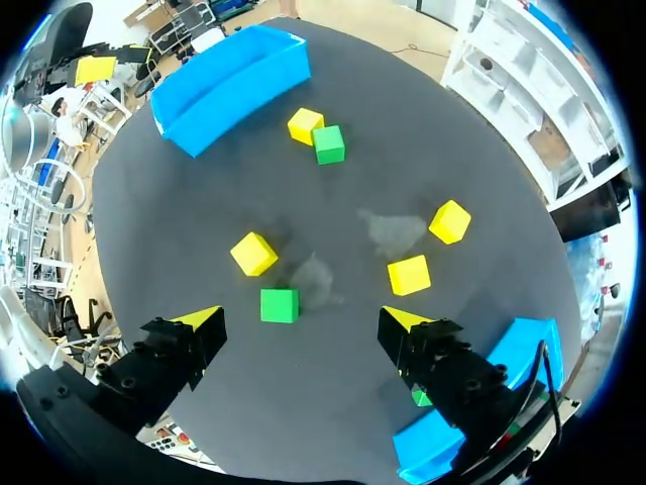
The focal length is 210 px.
Relative to the camera, the neighbour yellow cube at (x=253, y=253) sits at a depth of 19 cm.
Taking depth into account, point (x=371, y=161) and the neighbour yellow cube at (x=253, y=253) are 16 cm apart.
Looking through the camera, point (x=355, y=88) is about 24 cm away.
From the look of it, point (x=248, y=211) is 23 cm from the camera.
The distance of point (x=468, y=305) from point (x=355, y=88) is about 31 cm.
The z-distance from the camera to point (x=330, y=277) is 21 cm.
